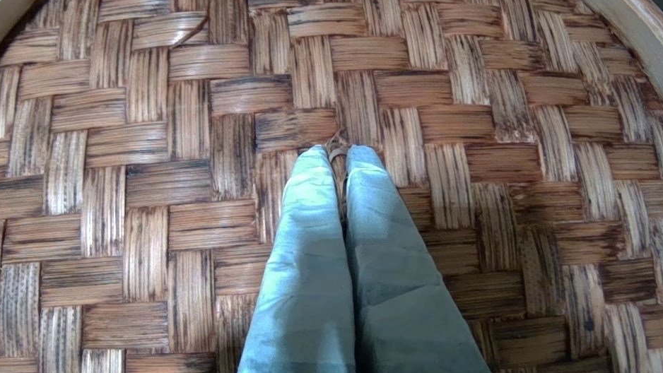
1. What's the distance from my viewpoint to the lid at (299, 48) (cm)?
14 cm.
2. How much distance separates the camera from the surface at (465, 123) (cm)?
14 cm.
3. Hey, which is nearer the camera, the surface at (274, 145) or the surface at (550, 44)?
The surface at (274, 145).
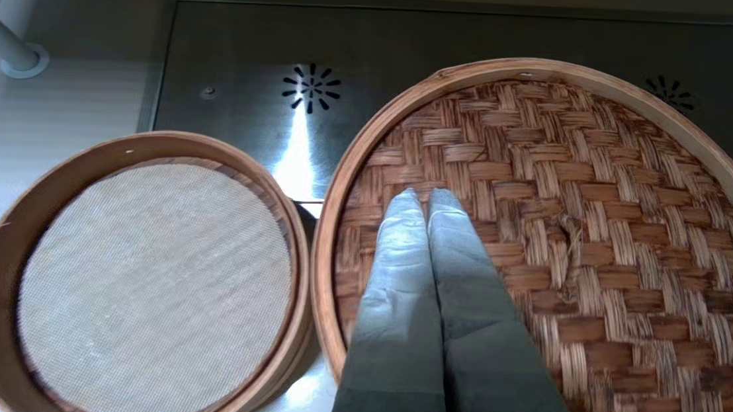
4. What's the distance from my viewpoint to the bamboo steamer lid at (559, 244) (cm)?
22 cm.
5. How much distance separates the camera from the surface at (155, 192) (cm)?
41 cm.
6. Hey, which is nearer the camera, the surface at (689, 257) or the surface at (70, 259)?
The surface at (689, 257).
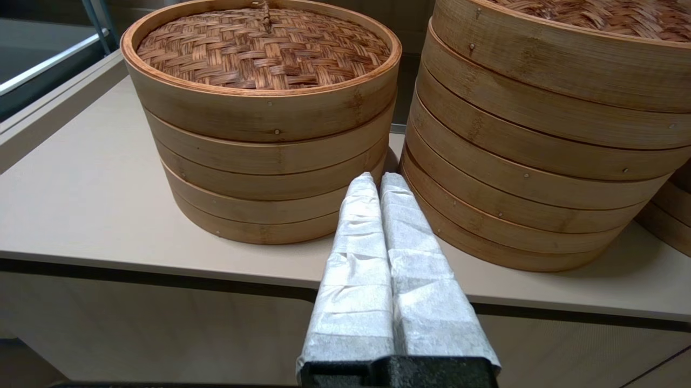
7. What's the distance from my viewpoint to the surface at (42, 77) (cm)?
51 cm.
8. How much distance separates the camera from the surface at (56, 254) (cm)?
31 cm.
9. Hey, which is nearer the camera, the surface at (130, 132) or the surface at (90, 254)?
The surface at (90, 254).
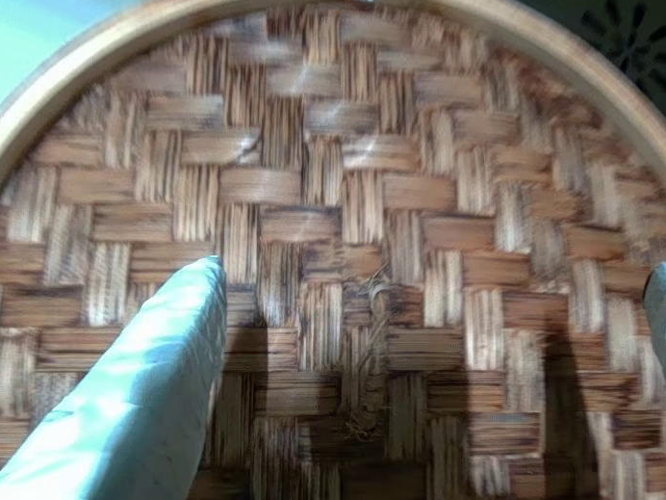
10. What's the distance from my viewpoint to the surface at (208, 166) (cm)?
19 cm.
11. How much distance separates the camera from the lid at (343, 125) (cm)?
19 cm.
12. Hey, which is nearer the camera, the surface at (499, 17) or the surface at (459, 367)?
The surface at (459, 367).
